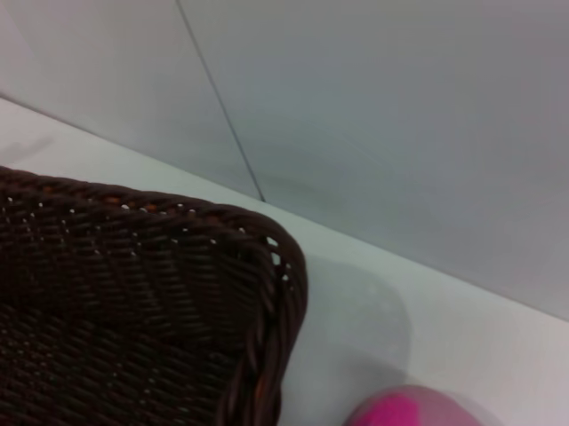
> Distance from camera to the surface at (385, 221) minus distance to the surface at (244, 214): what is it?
The surface at (385, 221) is 0.063 m farther back.
